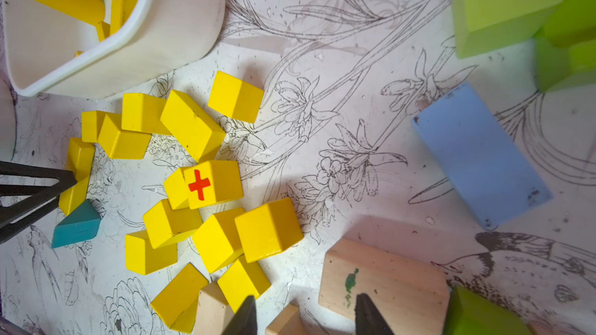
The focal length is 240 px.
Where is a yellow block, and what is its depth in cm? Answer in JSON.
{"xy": [194, 128], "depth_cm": 19.1}
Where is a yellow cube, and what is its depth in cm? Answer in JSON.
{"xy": [268, 227], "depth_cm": 14.4}
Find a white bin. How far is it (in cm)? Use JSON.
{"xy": [168, 34], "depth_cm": 16.2}
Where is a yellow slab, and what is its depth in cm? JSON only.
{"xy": [147, 260], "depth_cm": 20.4}
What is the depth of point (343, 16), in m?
0.150
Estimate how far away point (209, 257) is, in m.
0.167
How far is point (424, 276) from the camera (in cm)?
11.8
